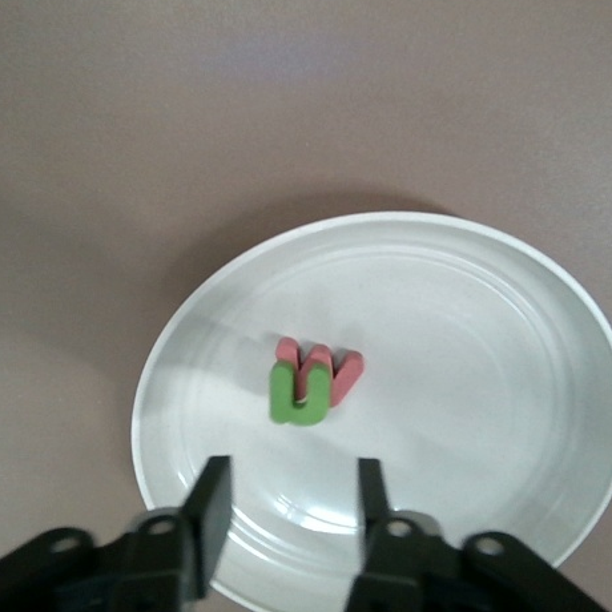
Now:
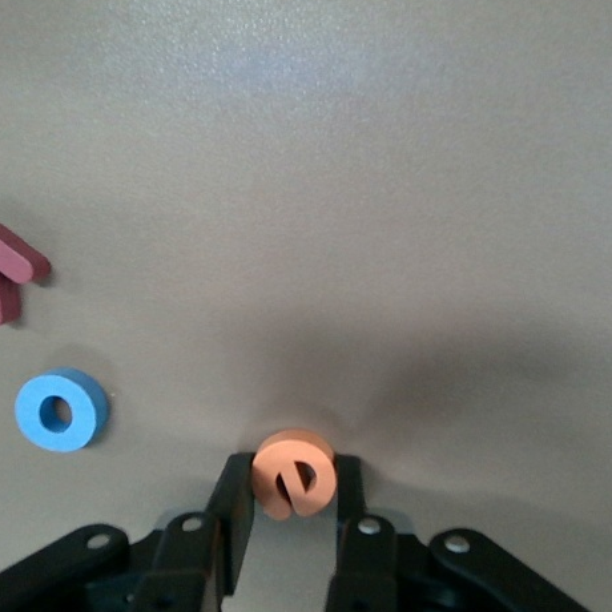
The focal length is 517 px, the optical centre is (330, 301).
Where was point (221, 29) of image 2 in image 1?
out of view
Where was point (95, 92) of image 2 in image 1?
out of view
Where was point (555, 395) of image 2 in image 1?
out of view
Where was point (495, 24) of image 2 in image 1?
out of view
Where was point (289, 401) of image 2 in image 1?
out of view
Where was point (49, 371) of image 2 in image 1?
out of view
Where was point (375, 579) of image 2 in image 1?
on the gripper
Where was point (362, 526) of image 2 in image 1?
on the gripper
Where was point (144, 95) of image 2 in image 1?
out of view
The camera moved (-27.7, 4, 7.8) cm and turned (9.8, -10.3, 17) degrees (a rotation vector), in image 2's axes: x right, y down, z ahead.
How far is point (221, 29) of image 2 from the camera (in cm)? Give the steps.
Match in image 1: out of view, so can't triangulate
Depth ≈ 13.8 cm
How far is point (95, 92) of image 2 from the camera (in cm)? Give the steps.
Match in image 1: out of view, so can't triangulate
Depth ≈ 14.3 cm
